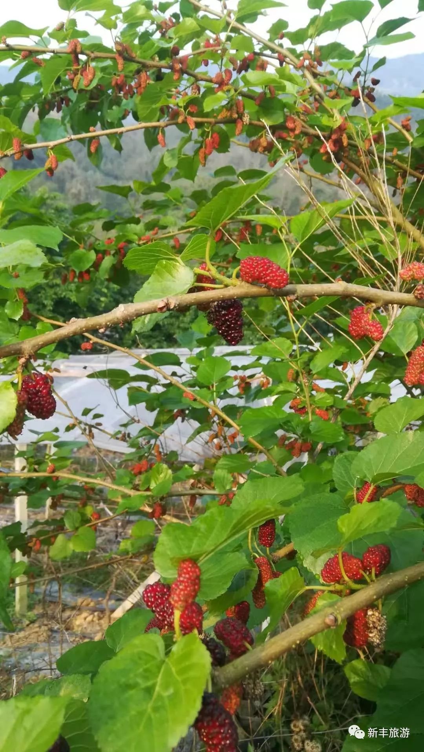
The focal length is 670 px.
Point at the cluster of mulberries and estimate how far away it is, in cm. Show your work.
Location: (176, 601)
Opposite edges: (163, 631), (192, 559)
Size in pixels = sqrt((192 - 163)**2 + (631 - 559)**2) = 78 px
Physical size ~ 4.5 cm
Depth = focal length * physical size / size in pixels = 670 * 4.5 / 78 = 38.7 cm
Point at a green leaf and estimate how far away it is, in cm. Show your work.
Location: (209, 533)
Opposite edges: (155, 560), (280, 501)
Size in pixels = sqrt((280 - 155)**2 + (560 - 501)**2) = 138 px
Physical size ~ 8.0 cm
Depth = focal length * physical size / size in pixels = 670 * 8.0 / 138 = 38.8 cm
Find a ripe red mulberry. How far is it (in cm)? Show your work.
Location: (185, 584)
Opposite edges: (178, 609), (192, 559)
Size in pixels = sqrt((192 - 178)**2 + (609 - 559)**2) = 52 px
Physical size ~ 3.0 cm
Depth = focal length * physical size / size in pixels = 670 * 3.0 / 52 = 38.7 cm
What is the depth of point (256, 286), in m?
0.57
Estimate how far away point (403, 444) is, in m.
0.52
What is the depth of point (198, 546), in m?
0.39
